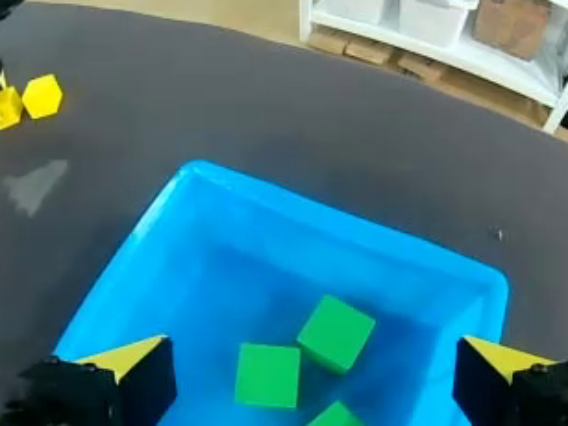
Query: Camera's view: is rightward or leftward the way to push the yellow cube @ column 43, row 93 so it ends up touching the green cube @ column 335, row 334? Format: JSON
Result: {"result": "rightward"}
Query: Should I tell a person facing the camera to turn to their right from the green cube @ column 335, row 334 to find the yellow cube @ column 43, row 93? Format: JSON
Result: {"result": "yes"}
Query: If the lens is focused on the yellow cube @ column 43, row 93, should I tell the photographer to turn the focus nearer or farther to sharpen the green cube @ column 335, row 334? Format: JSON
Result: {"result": "nearer"}
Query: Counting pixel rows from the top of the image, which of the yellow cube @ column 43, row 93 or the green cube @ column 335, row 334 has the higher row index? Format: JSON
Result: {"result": "the green cube"}
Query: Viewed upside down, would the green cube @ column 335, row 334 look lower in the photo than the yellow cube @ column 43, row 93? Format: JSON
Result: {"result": "no"}
